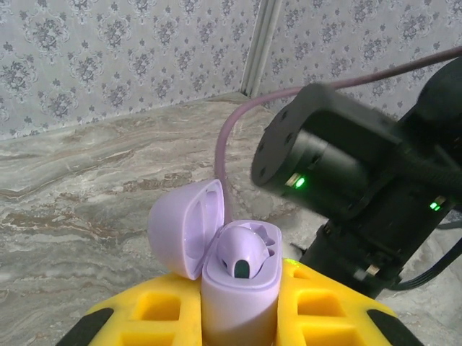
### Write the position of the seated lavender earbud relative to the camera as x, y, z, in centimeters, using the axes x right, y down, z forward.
[0.2, 1.9, 6.8]

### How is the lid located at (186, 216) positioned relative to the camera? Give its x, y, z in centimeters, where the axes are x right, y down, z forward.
[-1.2, 1.0, 6.8]

